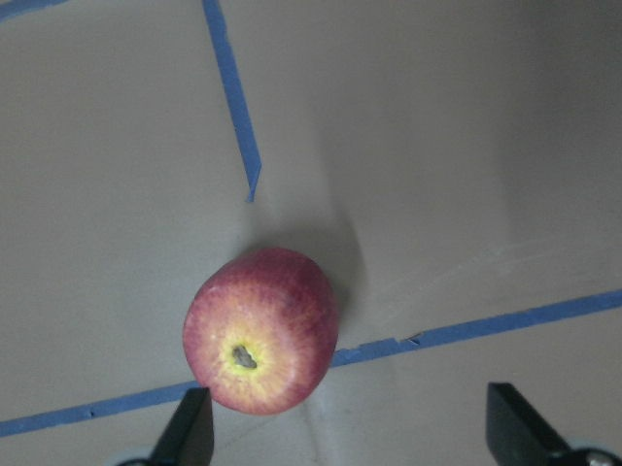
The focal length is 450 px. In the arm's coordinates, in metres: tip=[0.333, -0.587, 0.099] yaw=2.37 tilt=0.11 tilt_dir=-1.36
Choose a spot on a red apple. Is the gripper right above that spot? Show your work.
Red apple: at (259, 325)
Where the gripper would land: (349, 325)
Error right in the picture ~ -0.037 m
Error up in the picture ~ 0.017 m
Picture right, in the arm's axes = (cos(yaw), sin(yaw)) = (cos(2.37), sin(2.37)) = (-0.717, 0.697)
Picture up, in the arm's axes = (-sin(yaw), cos(yaw)) = (-0.697, -0.717)
Move = error right * picture right + error up * picture up = -0.037 * (-0.717, 0.697) + 0.017 * (-0.697, -0.717) = (0.015, -0.038) m
Goal = tip + move = (0.333, -0.587) + (0.015, -0.038) = (0.348, -0.625) m
Length of the move = sqrt(0.015**2 + (-0.038)**2) = 0.041 m
Lined up (within 0.02 m)? 0.041 >= 0.02, so no
